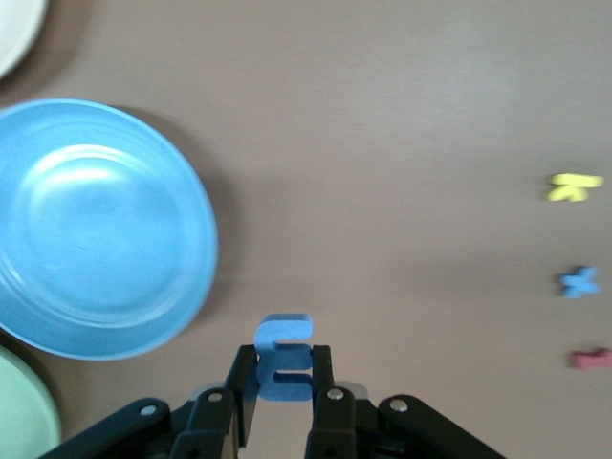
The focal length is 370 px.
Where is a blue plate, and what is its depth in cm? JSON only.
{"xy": [109, 229], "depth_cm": 29.2}
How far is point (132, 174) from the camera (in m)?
0.282
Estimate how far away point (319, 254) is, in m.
0.307
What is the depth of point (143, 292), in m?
0.301
